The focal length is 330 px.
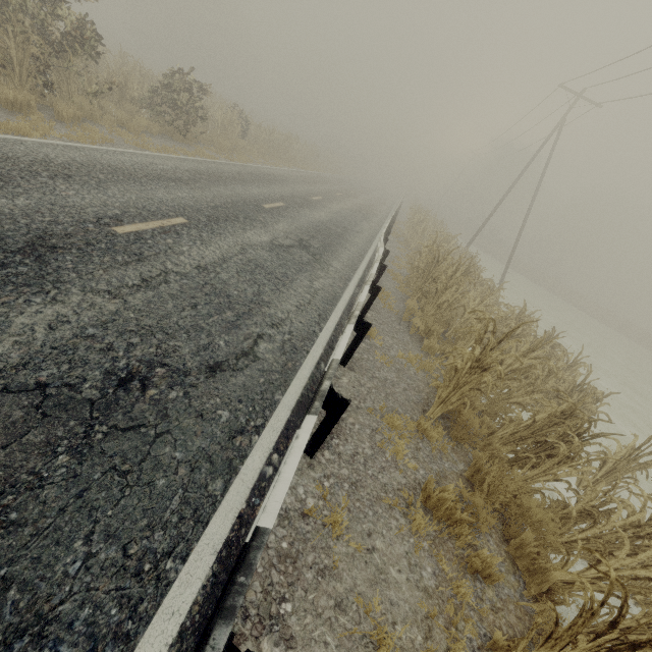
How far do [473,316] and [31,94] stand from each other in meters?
13.1

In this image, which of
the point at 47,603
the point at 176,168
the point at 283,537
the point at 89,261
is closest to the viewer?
the point at 47,603

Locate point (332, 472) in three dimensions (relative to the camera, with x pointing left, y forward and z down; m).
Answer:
(-0.07, 3.61, 1.62)

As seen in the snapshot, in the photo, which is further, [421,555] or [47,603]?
[421,555]

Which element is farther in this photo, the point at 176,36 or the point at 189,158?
the point at 176,36

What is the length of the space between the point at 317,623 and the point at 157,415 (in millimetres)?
2105

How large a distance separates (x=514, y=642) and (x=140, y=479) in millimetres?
3499

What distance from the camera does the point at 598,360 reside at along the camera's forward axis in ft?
69.2

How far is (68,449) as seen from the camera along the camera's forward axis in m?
2.40

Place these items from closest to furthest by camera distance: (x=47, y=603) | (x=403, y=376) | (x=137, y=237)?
(x=47, y=603) < (x=137, y=237) < (x=403, y=376)

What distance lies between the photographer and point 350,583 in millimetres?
2771

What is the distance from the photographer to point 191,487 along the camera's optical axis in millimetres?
2627

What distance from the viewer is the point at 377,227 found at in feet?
59.4

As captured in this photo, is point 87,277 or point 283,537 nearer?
point 283,537

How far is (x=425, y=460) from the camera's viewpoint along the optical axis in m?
4.46

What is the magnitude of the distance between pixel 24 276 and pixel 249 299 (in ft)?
8.86

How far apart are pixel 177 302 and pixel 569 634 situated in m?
4.95

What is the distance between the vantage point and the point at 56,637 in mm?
1715

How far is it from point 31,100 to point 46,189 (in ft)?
19.7

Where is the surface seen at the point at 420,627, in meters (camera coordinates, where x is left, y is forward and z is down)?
(-0.79, 2.74, 2.53)
